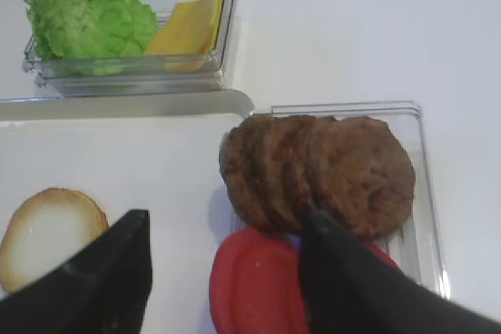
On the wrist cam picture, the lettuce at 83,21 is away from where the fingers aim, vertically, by 2.3 centimeters up.
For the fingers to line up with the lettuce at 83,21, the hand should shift 14.5 centimeters left.
